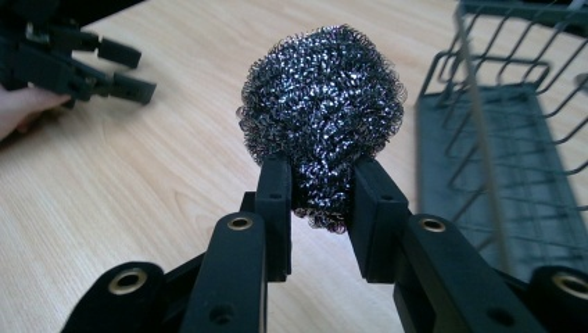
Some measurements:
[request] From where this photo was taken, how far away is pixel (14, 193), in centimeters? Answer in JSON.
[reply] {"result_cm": 25.4}
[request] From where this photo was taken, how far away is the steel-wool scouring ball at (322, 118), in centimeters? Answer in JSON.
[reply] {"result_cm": 9.6}
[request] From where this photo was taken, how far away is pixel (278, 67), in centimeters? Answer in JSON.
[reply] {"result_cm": 10.3}
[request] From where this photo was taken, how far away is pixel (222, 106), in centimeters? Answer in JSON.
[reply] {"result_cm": 31.0}
